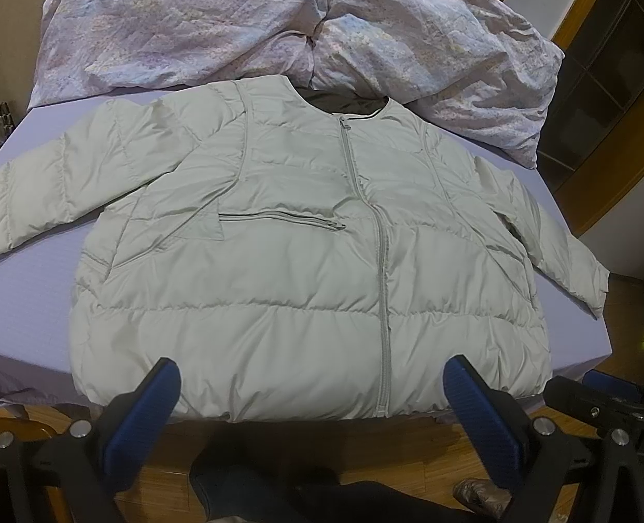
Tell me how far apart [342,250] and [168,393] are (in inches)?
9.42

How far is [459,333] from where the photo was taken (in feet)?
1.016

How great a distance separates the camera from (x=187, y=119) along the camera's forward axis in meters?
0.399

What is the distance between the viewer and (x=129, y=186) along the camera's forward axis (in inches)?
12.43

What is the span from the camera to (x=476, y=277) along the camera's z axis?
1.158ft

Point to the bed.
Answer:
(4, 308)

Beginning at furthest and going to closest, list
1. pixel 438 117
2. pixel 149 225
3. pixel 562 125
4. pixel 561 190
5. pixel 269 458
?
pixel 561 190 → pixel 562 125 → pixel 269 458 → pixel 438 117 → pixel 149 225

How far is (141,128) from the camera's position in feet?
1.137

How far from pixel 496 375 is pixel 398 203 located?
0.775ft

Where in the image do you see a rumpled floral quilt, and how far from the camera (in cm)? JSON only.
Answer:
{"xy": [222, 12], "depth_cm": 41.3}

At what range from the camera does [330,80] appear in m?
0.537

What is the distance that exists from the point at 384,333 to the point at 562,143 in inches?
62.78

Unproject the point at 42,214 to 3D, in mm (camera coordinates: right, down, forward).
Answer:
(-339, -62, 271)

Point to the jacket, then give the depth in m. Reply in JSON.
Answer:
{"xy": [305, 245], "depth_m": 0.303}

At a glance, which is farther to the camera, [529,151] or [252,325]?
[529,151]

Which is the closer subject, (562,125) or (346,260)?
(346,260)

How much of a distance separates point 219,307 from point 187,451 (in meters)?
0.913

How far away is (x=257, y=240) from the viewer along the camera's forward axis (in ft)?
0.961

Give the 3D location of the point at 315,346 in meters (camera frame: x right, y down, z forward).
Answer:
(-0.006, 0.070, 0.257)

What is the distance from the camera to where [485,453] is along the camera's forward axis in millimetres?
74
